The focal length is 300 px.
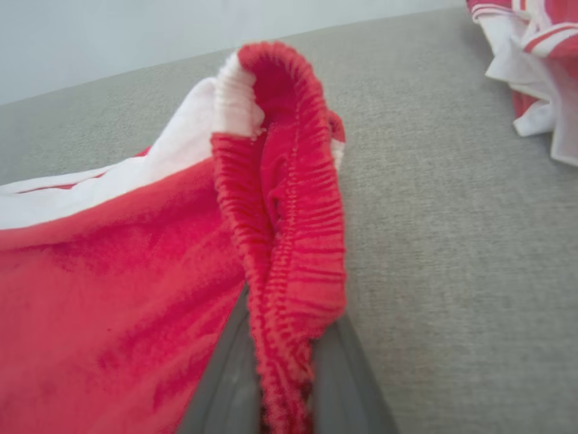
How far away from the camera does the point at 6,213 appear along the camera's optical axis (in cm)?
16.8

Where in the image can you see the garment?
[287, 240]

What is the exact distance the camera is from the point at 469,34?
226mm

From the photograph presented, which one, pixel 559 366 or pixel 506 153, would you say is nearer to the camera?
pixel 559 366

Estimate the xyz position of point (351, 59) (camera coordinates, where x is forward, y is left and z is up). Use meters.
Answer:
(0.239, -0.049, 0.122)

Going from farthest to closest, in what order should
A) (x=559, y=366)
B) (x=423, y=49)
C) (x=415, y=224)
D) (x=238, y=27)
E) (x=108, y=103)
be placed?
(x=238, y=27)
(x=108, y=103)
(x=423, y=49)
(x=415, y=224)
(x=559, y=366)

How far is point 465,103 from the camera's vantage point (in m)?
0.17

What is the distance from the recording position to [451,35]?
0.23 metres

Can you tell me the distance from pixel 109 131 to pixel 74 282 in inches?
5.80

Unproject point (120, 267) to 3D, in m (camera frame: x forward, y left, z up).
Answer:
(0.139, 0.078, -0.023)

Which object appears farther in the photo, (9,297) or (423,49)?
(423,49)

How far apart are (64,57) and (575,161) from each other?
0.67 metres

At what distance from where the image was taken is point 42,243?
0.15 meters

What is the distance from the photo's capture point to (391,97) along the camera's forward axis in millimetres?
194

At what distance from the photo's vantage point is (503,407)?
0.289ft

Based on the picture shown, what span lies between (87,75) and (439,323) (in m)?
0.64

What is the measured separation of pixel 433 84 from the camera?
19.3cm

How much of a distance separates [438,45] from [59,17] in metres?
0.54
